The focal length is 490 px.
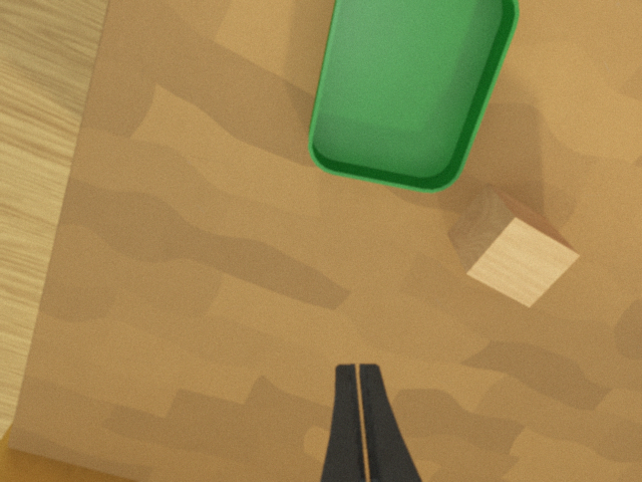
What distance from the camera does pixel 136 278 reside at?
44.5cm

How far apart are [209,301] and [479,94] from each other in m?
0.292

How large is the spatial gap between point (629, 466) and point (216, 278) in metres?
0.535

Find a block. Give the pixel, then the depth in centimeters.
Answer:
(510, 246), 35.8 centimeters

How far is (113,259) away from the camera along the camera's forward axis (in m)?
0.434

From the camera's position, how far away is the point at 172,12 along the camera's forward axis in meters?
0.337

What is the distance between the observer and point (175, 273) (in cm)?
44.2

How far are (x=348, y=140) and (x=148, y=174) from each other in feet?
0.534

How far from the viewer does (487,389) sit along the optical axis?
1.697 ft

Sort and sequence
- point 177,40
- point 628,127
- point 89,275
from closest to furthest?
point 177,40 → point 628,127 → point 89,275

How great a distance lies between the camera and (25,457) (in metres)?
0.554

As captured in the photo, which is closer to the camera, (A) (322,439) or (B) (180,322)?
(B) (180,322)

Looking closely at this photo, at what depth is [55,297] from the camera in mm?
454

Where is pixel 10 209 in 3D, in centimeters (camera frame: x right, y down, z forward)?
(-76.6, -7.8, 120.9)

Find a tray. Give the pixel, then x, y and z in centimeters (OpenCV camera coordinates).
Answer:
[407, 87], at (6.4, -11.3, 36.1)

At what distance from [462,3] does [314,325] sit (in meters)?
0.299

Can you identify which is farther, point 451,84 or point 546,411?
point 546,411

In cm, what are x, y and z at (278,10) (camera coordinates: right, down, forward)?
(-2.9, -15.8, 33.7)

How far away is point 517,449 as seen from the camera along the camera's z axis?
22.24 inches
